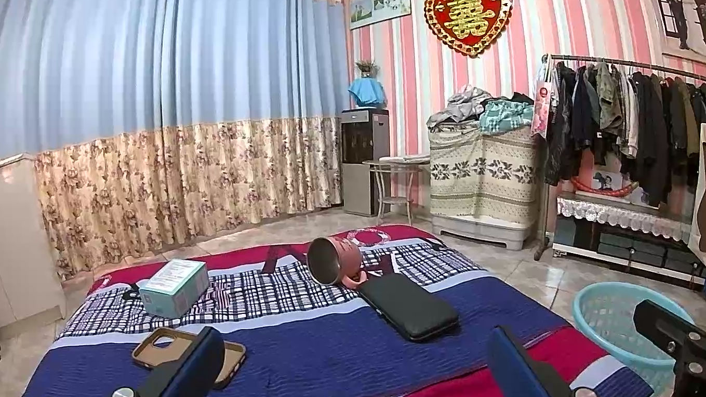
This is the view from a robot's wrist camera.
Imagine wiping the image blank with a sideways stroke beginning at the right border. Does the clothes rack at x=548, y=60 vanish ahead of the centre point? yes
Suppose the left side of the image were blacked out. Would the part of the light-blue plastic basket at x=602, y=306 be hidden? no
